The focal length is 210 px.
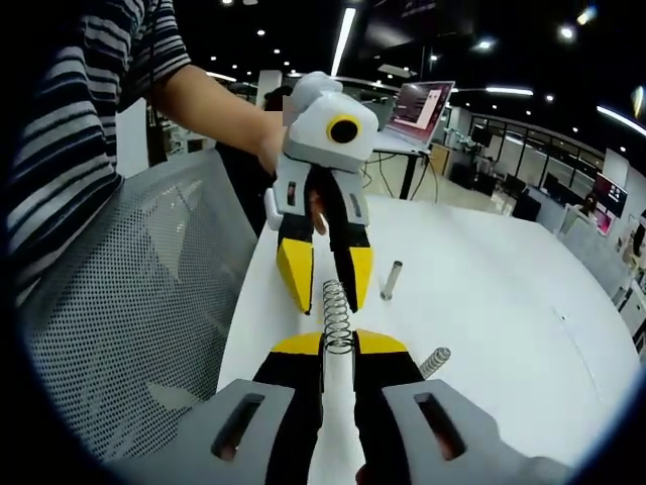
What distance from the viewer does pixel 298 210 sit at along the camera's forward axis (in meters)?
0.16

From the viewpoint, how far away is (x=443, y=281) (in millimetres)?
308

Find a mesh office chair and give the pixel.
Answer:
(142,304)

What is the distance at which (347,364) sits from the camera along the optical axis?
18.7 cm

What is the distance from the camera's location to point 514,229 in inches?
22.31

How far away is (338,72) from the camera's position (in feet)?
15.17

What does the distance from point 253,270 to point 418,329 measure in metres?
0.23

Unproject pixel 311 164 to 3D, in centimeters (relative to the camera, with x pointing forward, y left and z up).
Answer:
(18.5, 1.7, 6.8)

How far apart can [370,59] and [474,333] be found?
5926 mm

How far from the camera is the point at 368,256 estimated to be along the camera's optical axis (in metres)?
0.16

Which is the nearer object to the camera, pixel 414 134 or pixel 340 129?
pixel 340 129

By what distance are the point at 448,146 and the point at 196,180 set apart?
5.76m

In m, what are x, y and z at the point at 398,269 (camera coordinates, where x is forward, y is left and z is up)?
(0.244, -0.080, -0.036)

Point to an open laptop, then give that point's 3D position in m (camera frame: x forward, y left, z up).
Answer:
(423, 106), at (0.557, -0.305, 0.436)

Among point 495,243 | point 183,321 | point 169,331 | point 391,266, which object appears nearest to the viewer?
point 169,331

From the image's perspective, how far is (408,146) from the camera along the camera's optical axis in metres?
0.58

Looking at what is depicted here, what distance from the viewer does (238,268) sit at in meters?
0.29

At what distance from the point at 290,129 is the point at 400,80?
252.20 inches

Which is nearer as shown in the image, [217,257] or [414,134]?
[217,257]
